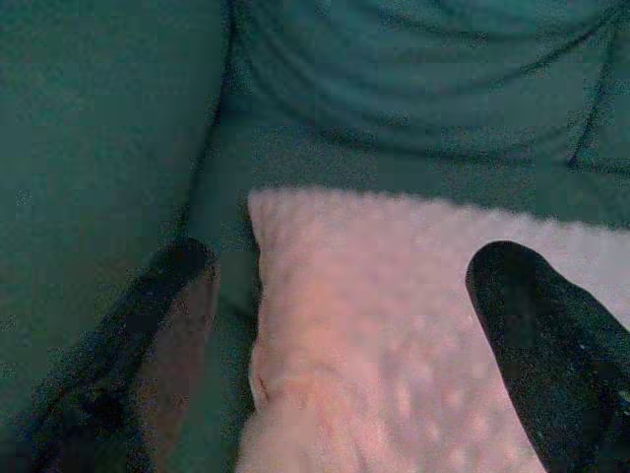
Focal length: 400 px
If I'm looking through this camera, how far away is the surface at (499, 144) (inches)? 18.7 in from the camera.
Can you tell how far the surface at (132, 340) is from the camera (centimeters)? Around 6.5 cm.
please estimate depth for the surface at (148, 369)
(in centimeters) Somewhere near 6.4 cm.
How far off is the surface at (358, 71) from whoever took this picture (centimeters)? Maybe 41.2 cm.
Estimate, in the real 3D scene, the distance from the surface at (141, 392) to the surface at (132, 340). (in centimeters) Straight line: 0.8 cm.
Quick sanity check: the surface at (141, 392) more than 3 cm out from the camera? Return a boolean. true
